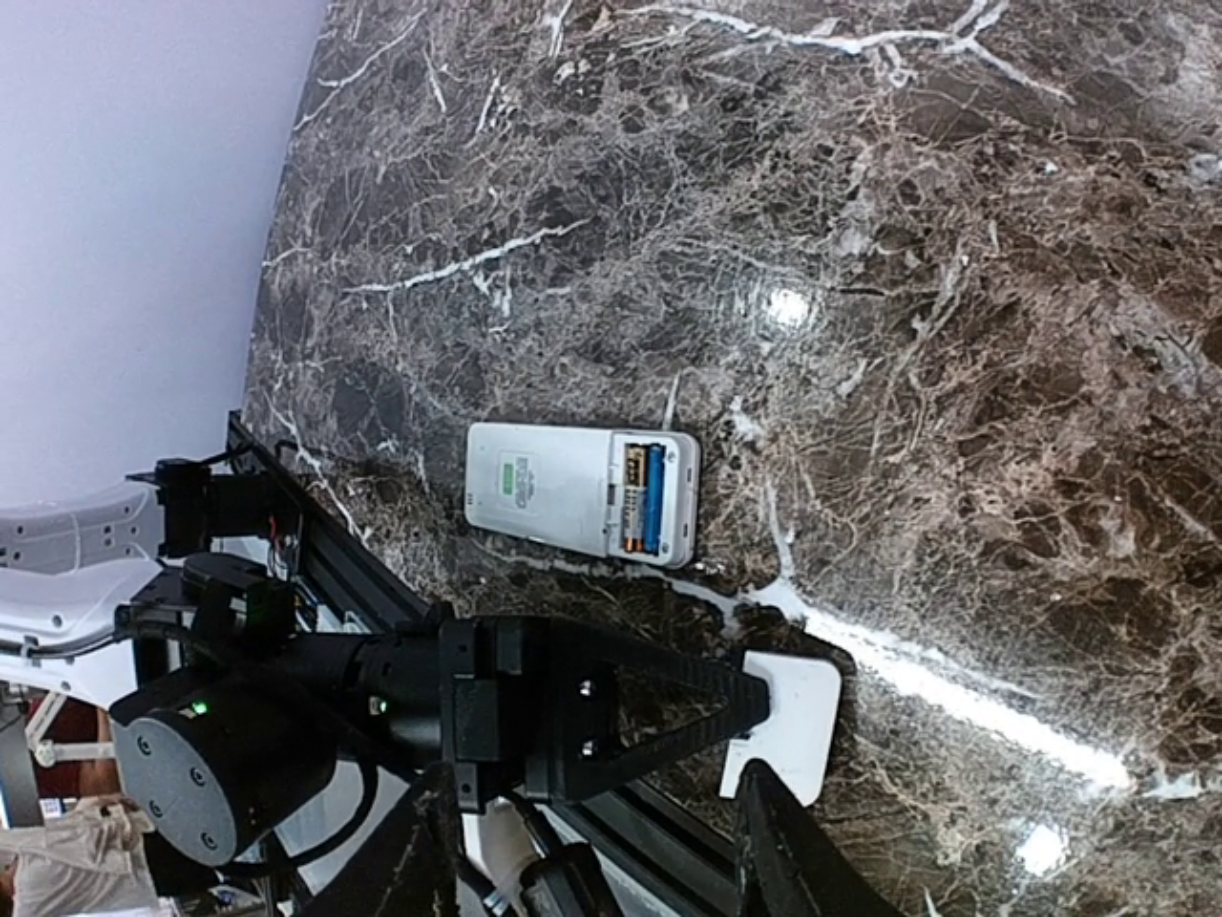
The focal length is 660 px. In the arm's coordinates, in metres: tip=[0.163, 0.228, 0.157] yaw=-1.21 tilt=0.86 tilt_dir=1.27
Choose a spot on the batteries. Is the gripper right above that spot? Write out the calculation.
Batteries: pixel (648, 497)
Spot straight below the gripper: (894, 621)
Error right in the image ≈ -0.098 m
Error up in the image ≈ 0.042 m
Image right, in the arm's axes = (cos(yaw), sin(yaw)) = (cos(-1.21), sin(-1.21)) = (0.353, -0.936)
Image up, in the arm's axes = (-sin(yaw), cos(yaw)) = (0.936, 0.353)
Move = error right · image right + error up · image up = -0.098 · (0.353, -0.936) + 0.042 · (0.936, 0.353) = (0.005, 0.107) m
Target = tip + move = (0.163, 0.228) + (0.005, 0.107) = (0.168, 0.335) m
Length of the move = √(0.005² + 0.107²) = 0.107 m
Lined up (within 0.02 m)? 0.107 ≥ 0.02, so no
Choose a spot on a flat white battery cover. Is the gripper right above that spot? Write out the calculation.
Flat white battery cover: pixel (793, 732)
Spot straight below the gripper: (894, 621)
Error right in the image ≈ -0.031 m
Error up in the image ≈ -0.042 m
Image right, in the arm's axes = (cos(yaw), sin(yaw)) = (cos(-1.21), sin(-1.21)) = (0.353, -0.936)
Image up, in the arm's axes = (-sin(yaw), cos(yaw)) = (0.936, 0.353)
Move = error right · image right + error up · image up = -0.031 · (0.353, -0.936) + (-0.042) · (0.936, 0.353) = (-0.050, 0.014) m
Target = tip + move = (0.163, 0.228) + (-0.050, 0.014) = (0.113, 0.242) m
Length of the move = √((-0.050)² + 0.014²) = 0.052 m
Lined up (within 0.02 m)? 0.052 ≥ 0.02, so no
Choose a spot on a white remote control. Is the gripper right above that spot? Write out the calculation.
White remote control: pixel (554, 488)
Spot straight below the gripper: (894, 621)
Error right in the image ≈ -0.149 m
Error up in the image ≈ 0.047 m
Image right, in the arm's axes = (cos(yaw), sin(yaw)) = (cos(-1.21), sin(-1.21)) = (0.353, -0.936)
Image up, in the arm's axes = (-sin(yaw), cos(yaw)) = (0.936, 0.353)
Move = error right · image right + error up · image up = -0.149 · (0.353, -0.936) + 0.047 · (0.936, 0.353) = (-0.009, 0.156) m
Target = tip + move = (0.163, 0.228) + (-0.009, 0.156) = (0.154, 0.384) m
Length of the move = √((-0.009)² + 0.156²) = 0.156 m
Lined up (within 0.02 m)? 0.156 ≥ 0.02, so no
